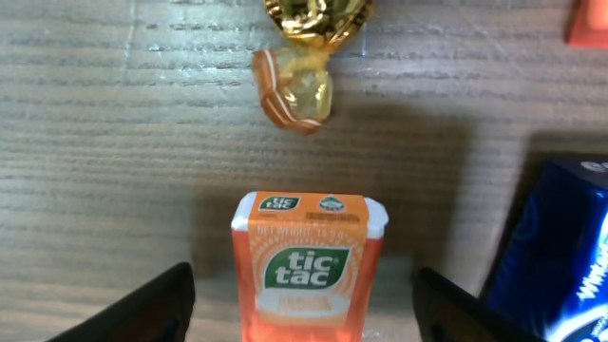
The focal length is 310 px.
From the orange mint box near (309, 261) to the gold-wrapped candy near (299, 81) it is 4.3 centimetres.
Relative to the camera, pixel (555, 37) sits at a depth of 6.8 centimetres.
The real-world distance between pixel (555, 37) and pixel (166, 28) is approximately 8.8 centimetres.
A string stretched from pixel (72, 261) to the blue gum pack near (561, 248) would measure 13.7 centimetres.
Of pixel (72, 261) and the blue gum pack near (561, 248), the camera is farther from pixel (72, 261).
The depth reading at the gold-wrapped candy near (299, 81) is 6.4 centimetres.
